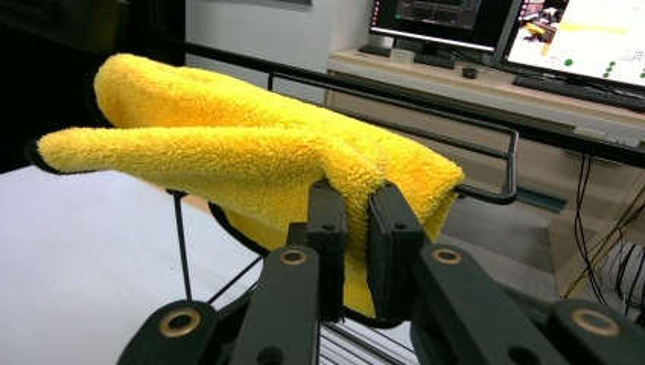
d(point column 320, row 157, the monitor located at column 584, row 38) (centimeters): 161.1
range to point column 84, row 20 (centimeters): 13.3
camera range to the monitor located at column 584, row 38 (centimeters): 124.5
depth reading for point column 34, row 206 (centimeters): 49.7
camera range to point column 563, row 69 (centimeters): 131.5
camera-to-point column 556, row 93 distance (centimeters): 121.1
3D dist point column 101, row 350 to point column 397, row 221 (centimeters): 37.3
